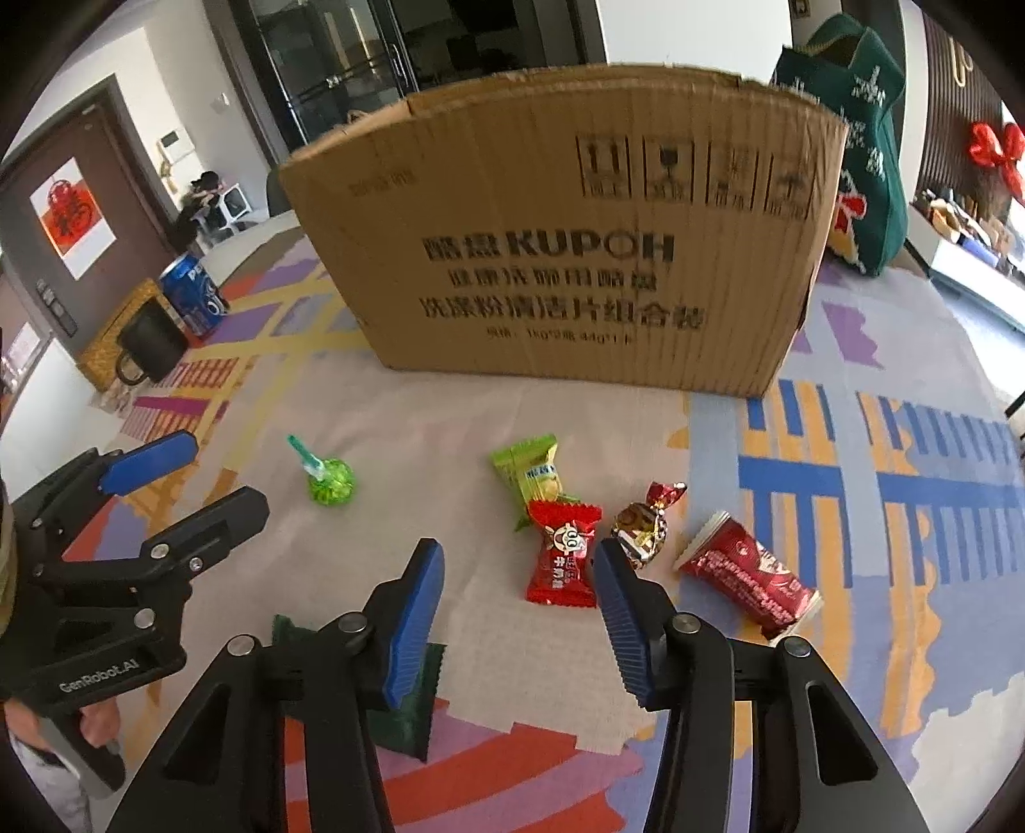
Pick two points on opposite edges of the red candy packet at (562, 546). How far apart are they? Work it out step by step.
Actual size ≈ 4.1 cm
Endpoints: (559, 606), (565, 501)
Apparent size = √((565 − 559)² + (606 − 501)²) = 105 px
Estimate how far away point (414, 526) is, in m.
0.18
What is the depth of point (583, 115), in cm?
8.7
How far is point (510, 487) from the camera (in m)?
0.17
